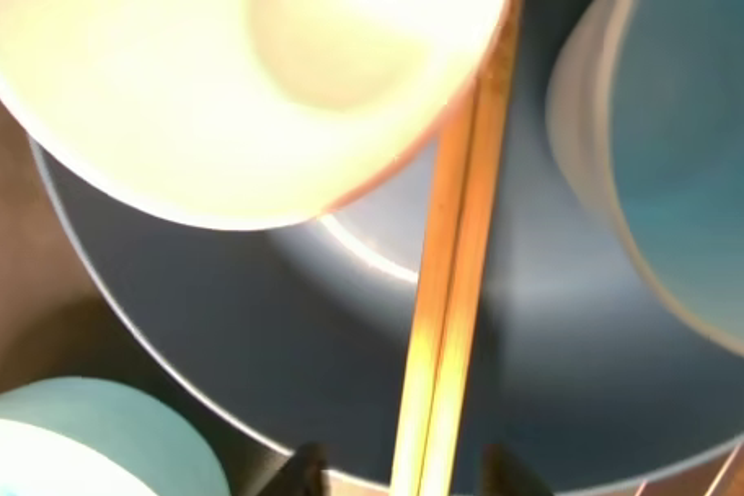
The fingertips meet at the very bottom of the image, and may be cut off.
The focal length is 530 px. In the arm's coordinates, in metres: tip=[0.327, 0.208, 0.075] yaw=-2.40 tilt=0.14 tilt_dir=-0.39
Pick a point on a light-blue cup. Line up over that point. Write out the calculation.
Light-blue cup: at (733, 103)
Where the gripper would land: (398, 393)
Gap right in the image: about 0.085 m
Gap up in the image: about 0.069 m
Image right, in the arm's axes = (cos(yaw), sin(yaw)) = (cos(-2.40), sin(-2.40)) = (-0.737, -0.675)
Image up, in the arm's axes = (-sin(yaw), cos(yaw)) = (0.675, -0.737)
Move = gap right * image right + gap up * image up = 0.085 * (-0.737, -0.675) + 0.069 * (0.675, -0.737) = (-0.016, -0.108) m
Target = tip + move = (0.327, 0.208) + (-0.016, -0.108) = (0.311, 0.100) m
Length of the move = sqrt((-0.016)^2 + (-0.108)^2) = 0.109 m
Lined up before moving (within 0.02 m)? 0.109 >= 0.02, so no
